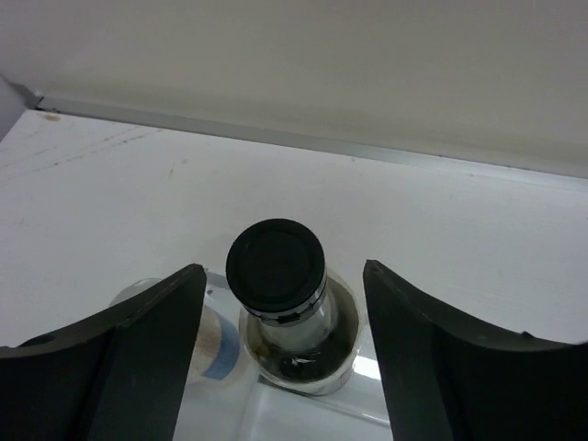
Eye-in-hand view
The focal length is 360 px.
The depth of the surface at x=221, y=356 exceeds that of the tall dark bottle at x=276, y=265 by 151 millimetres.
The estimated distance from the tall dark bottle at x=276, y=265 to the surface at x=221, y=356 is 181 millimetres.
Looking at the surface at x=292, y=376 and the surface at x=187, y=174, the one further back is the surface at x=187, y=174.
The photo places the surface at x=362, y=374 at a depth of 322 millimetres.
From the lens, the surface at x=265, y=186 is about 434 millimetres away.
